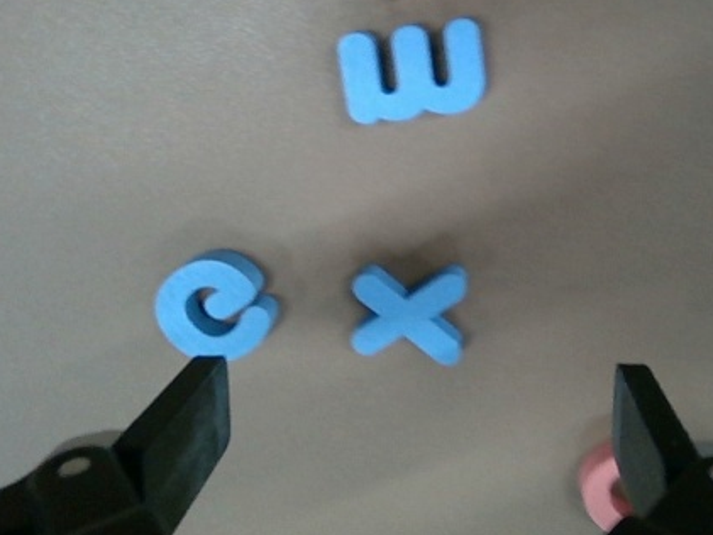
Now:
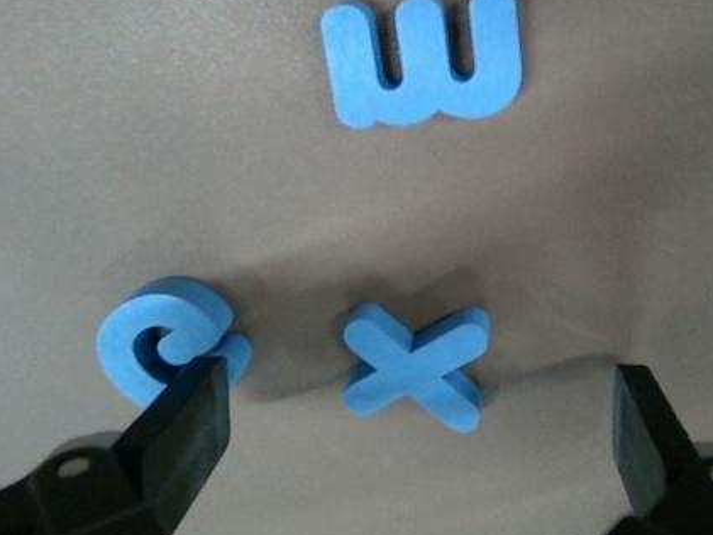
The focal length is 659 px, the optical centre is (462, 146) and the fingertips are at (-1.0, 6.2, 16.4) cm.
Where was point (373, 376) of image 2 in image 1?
[376, 321]
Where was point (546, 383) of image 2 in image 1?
[512, 323]
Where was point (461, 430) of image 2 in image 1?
[447, 364]
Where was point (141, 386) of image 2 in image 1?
[189, 338]
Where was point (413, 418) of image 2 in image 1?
[408, 355]
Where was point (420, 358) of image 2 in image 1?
[413, 303]
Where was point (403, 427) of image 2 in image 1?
[400, 364]
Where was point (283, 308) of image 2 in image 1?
[306, 269]
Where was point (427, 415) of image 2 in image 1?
[419, 352]
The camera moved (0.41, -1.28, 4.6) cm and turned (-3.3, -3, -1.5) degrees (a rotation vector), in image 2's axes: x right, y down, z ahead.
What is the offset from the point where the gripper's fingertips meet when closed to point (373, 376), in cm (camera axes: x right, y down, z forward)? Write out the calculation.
In image 1: (376, 321)
Lens distortion: small
With the camera's turn undone = (376, 321) rotated by (3.3, 3, 1.5) degrees = (408, 278)
Disparity in y = 278 - 376 = -98 px
Pixels from centre = 278 - 146 = 132 px
Depth = (focal length · move down - pixels from centre · move ahead) / disparity = (659 · (-1.28) - 132 · 4.6) / (-98) = (-843.52 - 607.2) / (-98) = -1450.72 / (-98) = 14.8 cm
Right of the camera = (x - centre x) · depth / focal length = (373 - 462) · 14.8 / 659 = -2.0 cm
Down from the camera = (y - centre y) · depth / focal length = (376 - 146) · 14.8 / 659 = 5.2 cm
From the fingertips = (right, down, depth) - fingertips = (-2.0, 5.2, 14.8) - (-1.0, 6.2, 16.4) = (-1.0, -1.0, -1.6) cm
Between the fingers? maybe
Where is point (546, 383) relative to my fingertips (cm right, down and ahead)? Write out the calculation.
In image 1: (512, 323)
Lens distortion: small
With the camera's turn undone = (512, 323) rotated by (3.3, 3, 1.5) degrees = (542, 285)
Disparity in y = 285 - 383 = -98 px
Pixels from centre = 285 - 146 = 139 px
Depth = (focal length · move down - pixels from centre · move ahead) / disparity = (659 · (-1.28) - 139 · 4.6) / (-98) = (-843.52 - 639.4) / (-98) = -1482.92 / (-98) = 15.1 cm
Right of the camera = (x - centre x) · depth / focal length = (546 - 462) · 15.1 / 659 = 1.9 cm
Down from the camera = (y - centre y) · depth / focal length = (383 - 146) · 15.1 / 659 = 5.4 cm
From the fingertips = (right, down, depth) - fingertips = (1.9, 5.4, 15.1) - (-1.0, 6.2, 16.4) = (2.9, -0.8, -1.3) cm
Between the fingers? maybe
